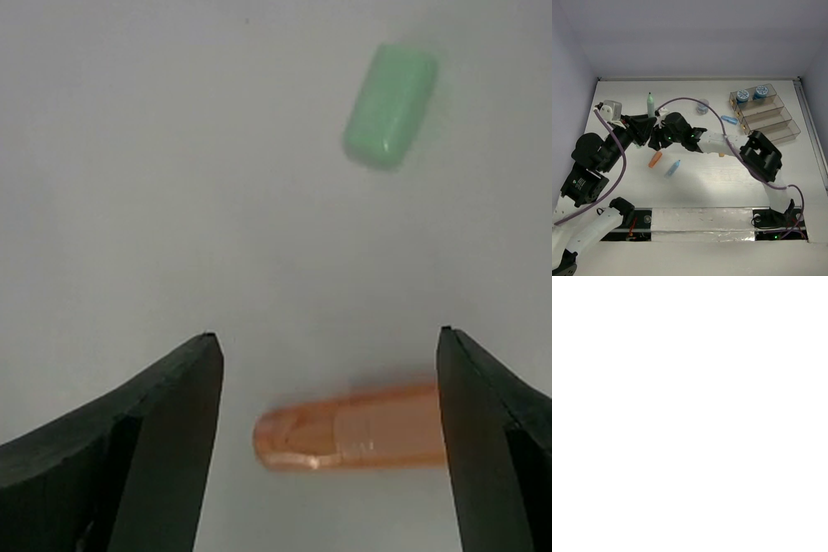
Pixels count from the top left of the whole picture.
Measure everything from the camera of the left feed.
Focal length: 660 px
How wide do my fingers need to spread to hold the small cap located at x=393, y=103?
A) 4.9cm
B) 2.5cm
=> B)
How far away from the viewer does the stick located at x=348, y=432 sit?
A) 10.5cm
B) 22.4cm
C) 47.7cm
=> B)
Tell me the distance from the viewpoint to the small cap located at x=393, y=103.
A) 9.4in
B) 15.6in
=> A)
